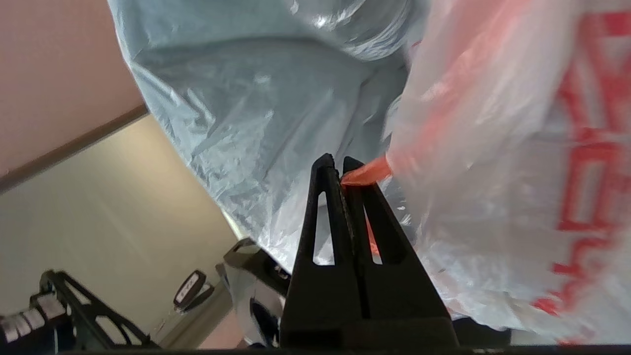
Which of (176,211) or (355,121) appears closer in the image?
(355,121)

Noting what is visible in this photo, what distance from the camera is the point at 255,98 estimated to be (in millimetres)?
247

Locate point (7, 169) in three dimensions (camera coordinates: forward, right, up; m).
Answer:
(0.520, -0.518, 0.016)

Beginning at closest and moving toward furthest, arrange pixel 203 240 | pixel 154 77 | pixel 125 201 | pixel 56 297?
pixel 154 77 → pixel 56 297 → pixel 125 201 → pixel 203 240

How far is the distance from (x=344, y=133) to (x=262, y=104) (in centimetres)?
7.8

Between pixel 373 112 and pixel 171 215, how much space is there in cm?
80.4

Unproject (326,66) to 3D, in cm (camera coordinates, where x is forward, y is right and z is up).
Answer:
(26.9, 0.8, 9.6)

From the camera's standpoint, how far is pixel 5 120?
0.489 m

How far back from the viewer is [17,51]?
1.569 ft

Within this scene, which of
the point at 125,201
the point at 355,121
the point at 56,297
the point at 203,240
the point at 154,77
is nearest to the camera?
the point at 154,77

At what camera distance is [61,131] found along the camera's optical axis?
0.556 m

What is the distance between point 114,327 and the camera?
431 mm

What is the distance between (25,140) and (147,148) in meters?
0.267

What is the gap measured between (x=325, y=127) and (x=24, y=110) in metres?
0.538

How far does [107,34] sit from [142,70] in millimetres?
482

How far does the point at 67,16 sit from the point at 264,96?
494mm

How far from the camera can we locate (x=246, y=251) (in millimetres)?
515

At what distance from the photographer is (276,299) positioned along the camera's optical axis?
43.7cm

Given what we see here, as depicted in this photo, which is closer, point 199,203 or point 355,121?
point 355,121

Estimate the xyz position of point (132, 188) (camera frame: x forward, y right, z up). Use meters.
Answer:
(0.788, -0.464, -0.024)

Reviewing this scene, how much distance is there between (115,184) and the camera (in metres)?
0.744

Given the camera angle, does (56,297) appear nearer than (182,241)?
Yes

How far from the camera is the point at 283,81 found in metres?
0.255
